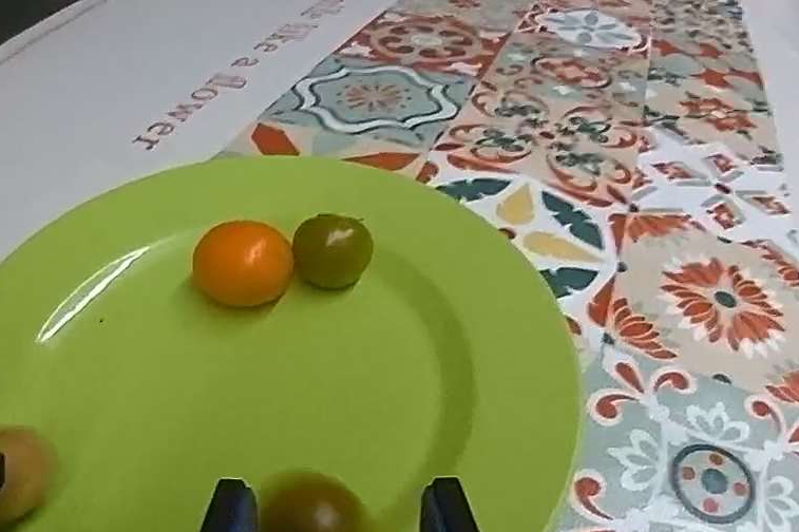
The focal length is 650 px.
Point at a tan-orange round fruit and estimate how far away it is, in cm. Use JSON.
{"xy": [243, 264], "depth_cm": 21.9}
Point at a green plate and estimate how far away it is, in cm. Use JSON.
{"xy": [419, 374], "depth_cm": 21.0}
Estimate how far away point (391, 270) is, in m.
0.239
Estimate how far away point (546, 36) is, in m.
0.417
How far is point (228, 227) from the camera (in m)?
0.225
